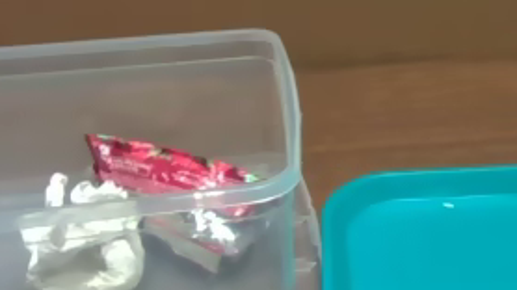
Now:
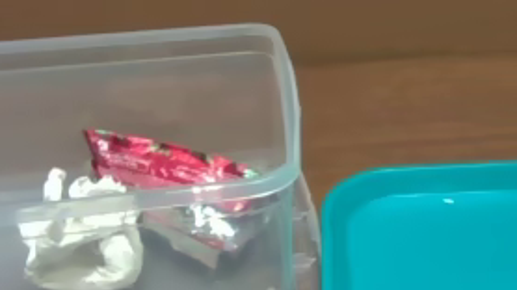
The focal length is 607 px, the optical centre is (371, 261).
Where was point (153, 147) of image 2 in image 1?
[154, 152]
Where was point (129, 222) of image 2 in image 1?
[130, 227]
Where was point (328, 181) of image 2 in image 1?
[328, 185]
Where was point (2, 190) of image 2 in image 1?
[4, 194]
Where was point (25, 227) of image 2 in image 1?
[27, 233]
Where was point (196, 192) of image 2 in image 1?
[197, 198]
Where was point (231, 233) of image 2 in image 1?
[232, 237]
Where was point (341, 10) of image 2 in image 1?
[341, 14]
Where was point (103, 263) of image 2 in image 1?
[104, 267]
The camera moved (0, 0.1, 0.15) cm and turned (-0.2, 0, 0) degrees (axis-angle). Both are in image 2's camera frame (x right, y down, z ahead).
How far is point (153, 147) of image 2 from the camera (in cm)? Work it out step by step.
Same point in image 1: (154, 152)
Lens distortion: small
Without the rotation = (154, 152) rotated by (0.2, 0, 0) degrees = (154, 150)
Parallax in y = 150 − 147 = 3 px, too small to triangulate
Estimated depth ≈ 36.8 cm
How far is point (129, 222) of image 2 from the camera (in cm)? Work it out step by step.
Same point in image 1: (130, 227)
Lens distortion: small
Without the rotation = (130, 227) rotated by (0.2, 0, 0) degrees = (130, 225)
Parallax in y = 225 − 222 = 3 px, too small to triangulate
Estimated depth ≈ 23.9 cm
